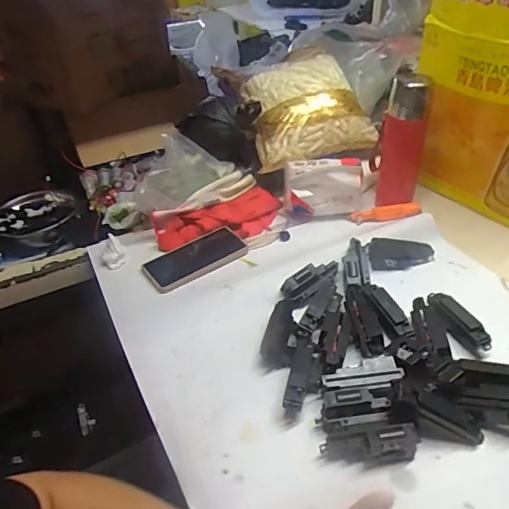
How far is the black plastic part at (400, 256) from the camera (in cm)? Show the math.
Edges: (367, 254), (434, 254)
True size ≈ 10.5 cm
Apparent size = 434 − 367 = 67 px
Focal length ≈ 470 px
Depth = focal length × true size ÷ apparent size = 470 × 10.5 ÷ 67 = 73.7 cm
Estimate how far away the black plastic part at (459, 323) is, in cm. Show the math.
Edges: (431, 293), (488, 350)
True size ≈ 10.8 cm
Apparent size = √((488 − 431)² + (350 − 293)²) = 81 px
Depth = focal length × true size ÷ apparent size = 470 × 10.8 ÷ 81 = 62.7 cm
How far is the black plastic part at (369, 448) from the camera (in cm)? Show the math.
Edges: (319, 446), (417, 445)
True size ≈ 10.4 cm
Apparent size = √((417 − 319)² + (446 − 445)²) = 98 px
Depth = focal length × true size ÷ apparent size = 470 × 10.4 ÷ 98 = 49.9 cm
